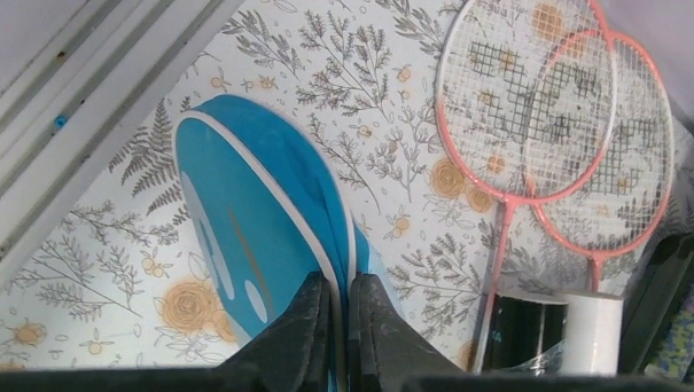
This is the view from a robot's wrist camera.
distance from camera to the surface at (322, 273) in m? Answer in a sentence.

I'd say 0.132 m.

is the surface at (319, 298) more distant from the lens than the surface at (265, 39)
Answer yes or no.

no

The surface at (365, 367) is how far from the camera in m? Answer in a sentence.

Its depth is about 0.076 m.

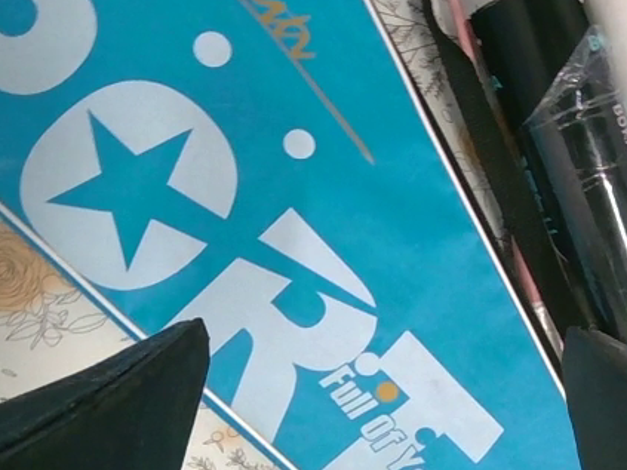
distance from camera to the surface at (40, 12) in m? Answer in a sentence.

I'd say 0.322 m.

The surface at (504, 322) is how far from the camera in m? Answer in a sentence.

Its depth is about 0.346 m.

